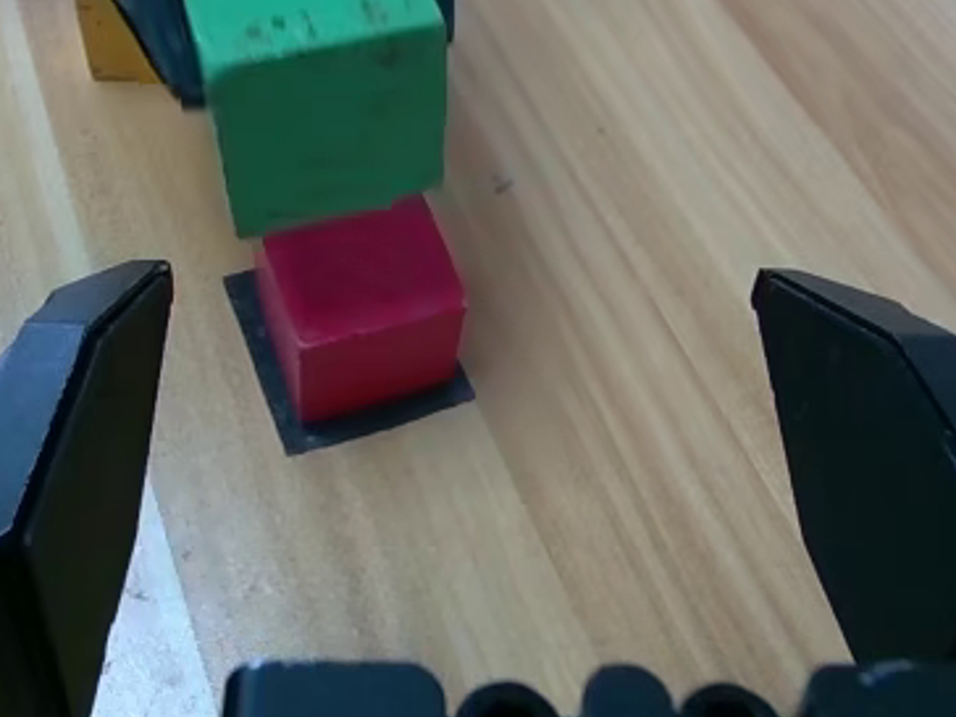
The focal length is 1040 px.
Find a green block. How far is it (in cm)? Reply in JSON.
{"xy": [321, 64], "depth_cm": 17.0}
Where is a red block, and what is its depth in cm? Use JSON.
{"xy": [363, 305], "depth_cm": 22.9}
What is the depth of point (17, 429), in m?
0.088
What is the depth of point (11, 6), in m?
0.319
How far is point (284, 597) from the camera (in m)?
0.228
